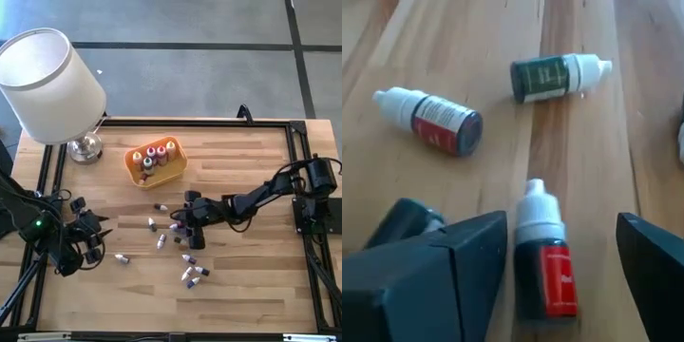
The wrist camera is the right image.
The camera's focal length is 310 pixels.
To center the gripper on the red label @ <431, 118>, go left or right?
I'd say left.
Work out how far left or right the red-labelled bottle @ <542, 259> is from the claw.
Probably 0.8 centimetres to the left.
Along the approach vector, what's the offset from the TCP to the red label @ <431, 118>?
I'd say 2.5 centimetres.
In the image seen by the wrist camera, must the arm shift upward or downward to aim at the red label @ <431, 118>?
Should be up.
